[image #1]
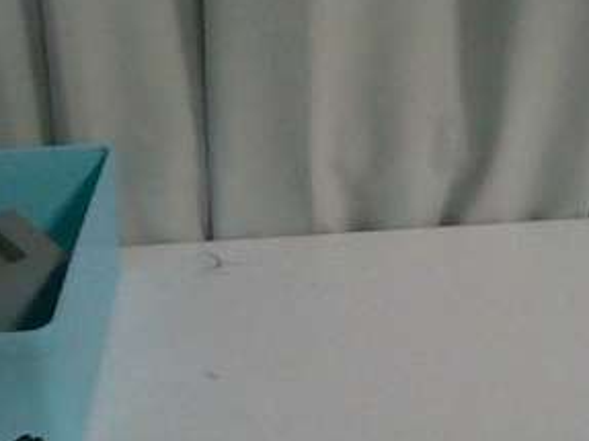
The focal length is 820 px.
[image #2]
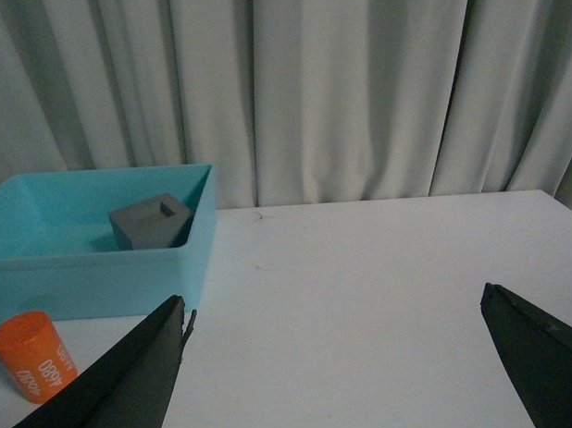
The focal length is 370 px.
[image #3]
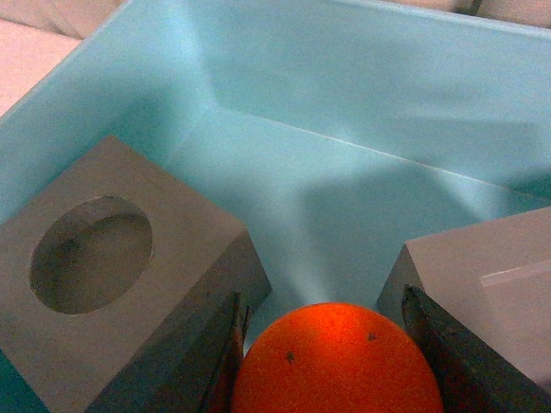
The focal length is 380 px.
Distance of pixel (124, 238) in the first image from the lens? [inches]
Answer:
26.1 in
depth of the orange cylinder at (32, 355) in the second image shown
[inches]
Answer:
12.7 in
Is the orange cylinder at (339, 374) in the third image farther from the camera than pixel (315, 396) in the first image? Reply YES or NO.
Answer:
NO
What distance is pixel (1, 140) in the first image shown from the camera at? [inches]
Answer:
23.8 in
